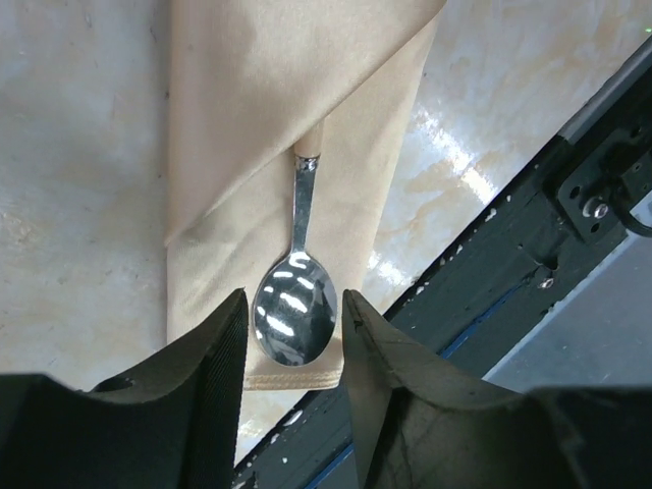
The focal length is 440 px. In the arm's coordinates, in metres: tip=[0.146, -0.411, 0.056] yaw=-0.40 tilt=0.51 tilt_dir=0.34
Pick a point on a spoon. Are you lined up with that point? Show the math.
Spoon: at (295, 295)
Spot straight below the gripper: (262, 251)
Error right in the image ≈ 0.010 m
Error up in the image ≈ -0.018 m
Image right, in the arm's axes = (cos(yaw), sin(yaw)) = (cos(-0.40), sin(-0.40)) = (0.921, -0.389)
Image up, in the arm's axes = (-sin(yaw), cos(yaw)) = (0.389, 0.921)
Move = error right × image right + error up × image up = 0.010 × (0.921, -0.389) + (-0.018) × (0.389, 0.921) = (0.002, -0.020) m
Goal = tip + move = (0.146, -0.411) + (0.002, -0.020) = (0.148, -0.431) m
Distance to move = √(0.002² + (-0.020)²) = 0.02010 m
Lined up (within 0.02 m)? 0.02010 ≥ 0.02, so no
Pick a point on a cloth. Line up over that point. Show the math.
Cloth: at (283, 65)
Spot straight below the gripper: (262, 251)
Error right in the image ≈ 0.005 m
Error up in the image ≈ 0.071 m
Image right, in the arm's axes = (cos(yaw), sin(yaw)) = (cos(-0.40), sin(-0.40)) = (0.921, -0.389)
Image up, in the arm's axes = (-sin(yaw), cos(yaw)) = (0.389, 0.921)
Move = error right × image right + error up × image up = 0.005 × (0.921, -0.389) + 0.071 × (0.389, 0.921) = (0.032, 0.063) m
Goal = tip + move = (0.146, -0.411) + (0.032, 0.063) = (0.178, -0.348) m
Distance to move = √(0.032² + 0.063²) = 0.071 m
Lined up before the move (within 0.02 m)? 0.071 ≥ 0.02, so no
